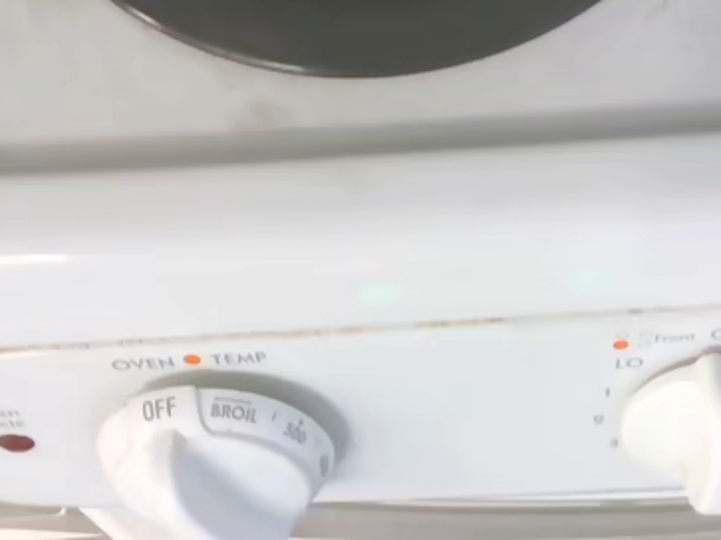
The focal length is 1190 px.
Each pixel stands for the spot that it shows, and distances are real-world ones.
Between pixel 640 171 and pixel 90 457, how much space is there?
0.164 metres

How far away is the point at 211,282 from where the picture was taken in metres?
0.266

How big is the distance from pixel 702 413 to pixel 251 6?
0.143 m

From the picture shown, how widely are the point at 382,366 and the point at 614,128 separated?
80 millimetres

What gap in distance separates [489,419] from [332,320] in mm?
61

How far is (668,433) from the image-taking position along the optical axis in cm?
29.8

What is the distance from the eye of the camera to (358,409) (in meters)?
0.309

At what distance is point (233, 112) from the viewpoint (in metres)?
0.274

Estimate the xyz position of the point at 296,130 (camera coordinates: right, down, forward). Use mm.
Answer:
(-14, -31, 273)

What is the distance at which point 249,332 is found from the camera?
281 mm

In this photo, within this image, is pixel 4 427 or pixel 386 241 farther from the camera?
pixel 4 427

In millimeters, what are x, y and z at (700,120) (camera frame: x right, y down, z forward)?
(77, -34, 269)

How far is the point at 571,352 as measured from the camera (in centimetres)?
29.1

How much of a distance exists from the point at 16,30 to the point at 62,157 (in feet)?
0.105

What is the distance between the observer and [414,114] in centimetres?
27.3

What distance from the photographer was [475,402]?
1.007 feet

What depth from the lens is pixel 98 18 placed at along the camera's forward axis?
0.280 metres

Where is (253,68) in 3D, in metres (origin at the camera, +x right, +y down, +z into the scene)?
(-0.024, -0.046, 0.277)

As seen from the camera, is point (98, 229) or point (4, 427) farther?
point (4, 427)

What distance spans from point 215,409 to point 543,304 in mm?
83
